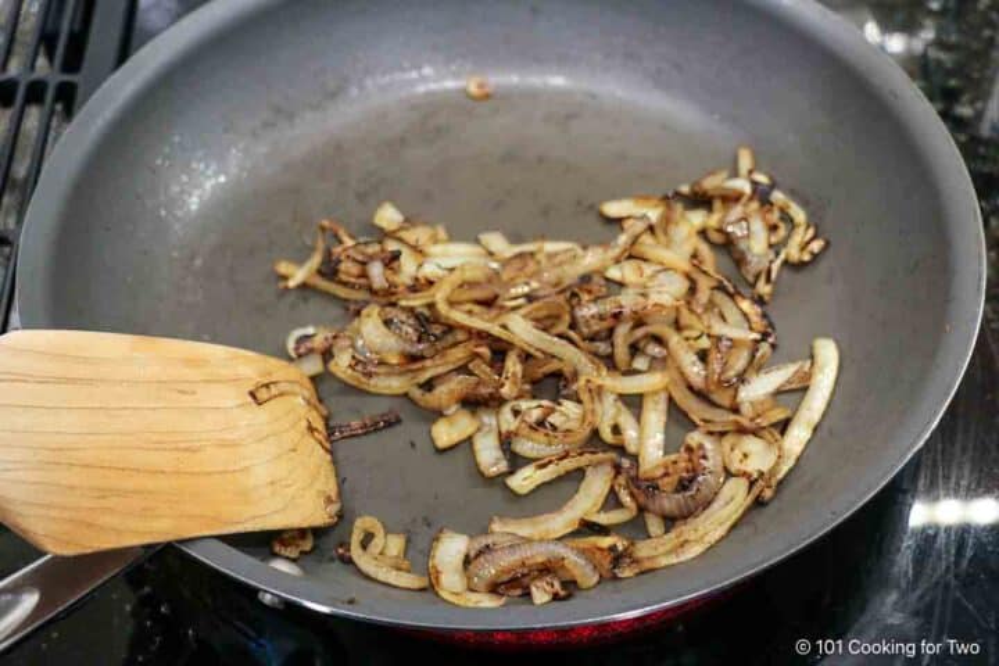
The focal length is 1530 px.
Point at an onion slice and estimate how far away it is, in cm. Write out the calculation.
Location: (806, 411)
Edge pixels: (767, 500), (834, 342)
Span in pixels = √((834 - 767)² + (500 - 342)²) = 172 px
True span ≈ 5.2 cm
Distance = focal length × true span / span in pixels = 1530 × 5.2 / 172 = 46.3 cm
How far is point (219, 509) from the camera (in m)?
0.416
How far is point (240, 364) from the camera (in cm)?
44.9
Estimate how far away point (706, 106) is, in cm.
55.7
